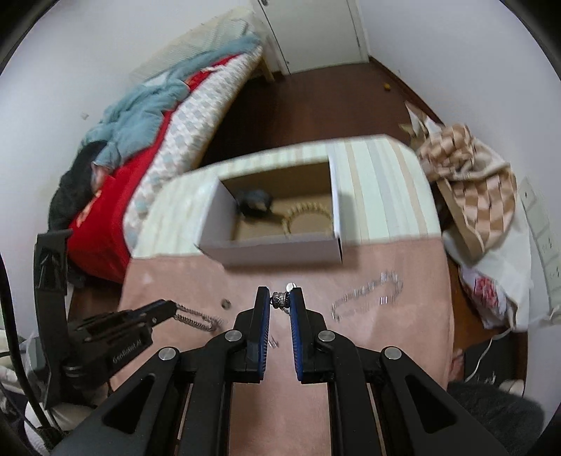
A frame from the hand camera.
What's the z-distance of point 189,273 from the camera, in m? 0.332 m or so.
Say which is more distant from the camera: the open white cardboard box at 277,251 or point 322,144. That's point 322,144.
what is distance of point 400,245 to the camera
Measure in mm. 244 mm or so.
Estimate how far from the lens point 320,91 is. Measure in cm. The camera is 135.9 cm from point 320,91.
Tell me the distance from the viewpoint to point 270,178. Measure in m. 0.306 m from the camera.
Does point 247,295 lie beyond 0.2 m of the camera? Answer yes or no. yes
